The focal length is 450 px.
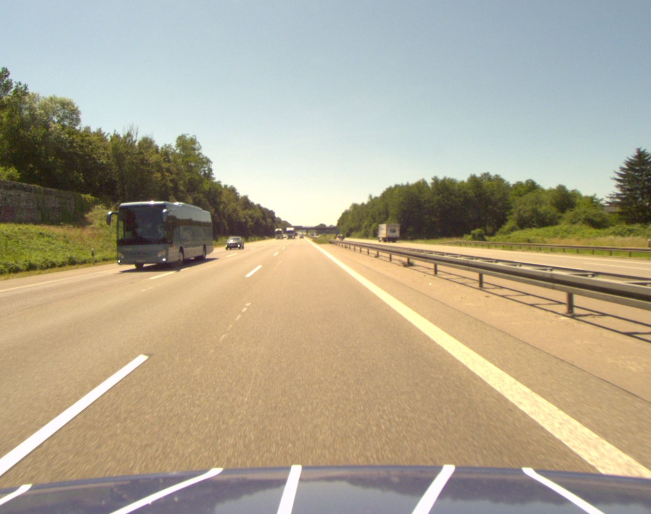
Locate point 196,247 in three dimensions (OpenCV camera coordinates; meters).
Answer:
(-8.08, -0.59, 27.09)

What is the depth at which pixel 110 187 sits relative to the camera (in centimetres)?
6299

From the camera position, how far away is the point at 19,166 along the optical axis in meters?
38.4

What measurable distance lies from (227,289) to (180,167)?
63155mm

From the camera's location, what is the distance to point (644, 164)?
79591 millimetres

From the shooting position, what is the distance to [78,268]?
25.2 meters

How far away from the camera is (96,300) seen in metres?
12.0

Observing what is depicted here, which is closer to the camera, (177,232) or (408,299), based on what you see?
(408,299)

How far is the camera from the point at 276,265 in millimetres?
23010

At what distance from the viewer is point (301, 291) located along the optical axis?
42.1ft

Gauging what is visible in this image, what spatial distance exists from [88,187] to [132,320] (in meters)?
50.8

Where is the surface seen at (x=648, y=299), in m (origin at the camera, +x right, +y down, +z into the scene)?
(4.54, 0.59, 6.76)

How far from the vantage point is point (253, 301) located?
11.3 m

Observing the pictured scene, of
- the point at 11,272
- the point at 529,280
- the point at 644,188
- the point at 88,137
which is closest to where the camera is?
the point at 529,280

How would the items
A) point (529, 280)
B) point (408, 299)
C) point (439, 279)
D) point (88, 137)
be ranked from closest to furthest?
1. point (529, 280)
2. point (408, 299)
3. point (439, 279)
4. point (88, 137)

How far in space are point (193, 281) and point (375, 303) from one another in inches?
340

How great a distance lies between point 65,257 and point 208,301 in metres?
20.5

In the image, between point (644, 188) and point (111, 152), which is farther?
point (644, 188)

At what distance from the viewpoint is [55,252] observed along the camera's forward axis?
92.9 feet

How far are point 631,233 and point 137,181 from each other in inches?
3054

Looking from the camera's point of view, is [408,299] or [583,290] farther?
[408,299]

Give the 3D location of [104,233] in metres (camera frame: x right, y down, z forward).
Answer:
(-20.69, -2.20, 40.33)

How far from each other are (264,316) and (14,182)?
1285 inches
